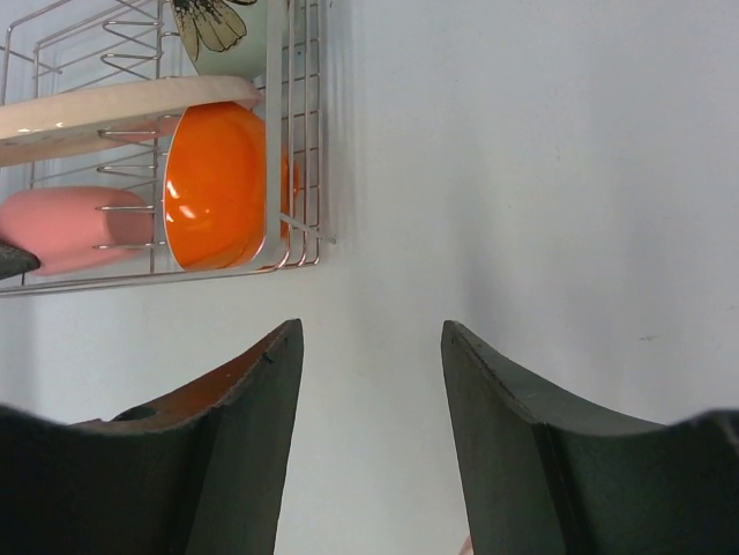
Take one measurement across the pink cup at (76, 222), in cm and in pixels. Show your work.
Real span ≈ 6.9 cm
Edge pixels: (73, 186), (80, 270)
Span in the image = √((80 - 73)² + (270 - 186)²) = 84 px
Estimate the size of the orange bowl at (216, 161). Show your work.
Real span ≈ 8.8 cm
Edge pixels: (215, 103), (215, 268)
Span in the image = 268 - 103 = 165 px
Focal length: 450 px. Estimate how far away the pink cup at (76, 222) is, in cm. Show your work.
Depth = focal length × real span / span in the image = 450 × 6.9 / 84 = 37.0 cm
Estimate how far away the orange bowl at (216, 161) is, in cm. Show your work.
Depth = focal length × real span / span in the image = 450 × 8.8 / 165 = 24.0 cm
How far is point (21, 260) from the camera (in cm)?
35.4
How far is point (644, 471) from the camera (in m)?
0.04
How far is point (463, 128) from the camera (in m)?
0.31
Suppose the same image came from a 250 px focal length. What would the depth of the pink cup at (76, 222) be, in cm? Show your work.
Depth = focal length × real span / span in the image = 250 × 6.9 / 84 = 20.5 cm
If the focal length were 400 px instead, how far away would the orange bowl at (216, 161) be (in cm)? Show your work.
Depth = focal length × real span / span in the image = 400 × 8.8 / 165 = 21.3 cm
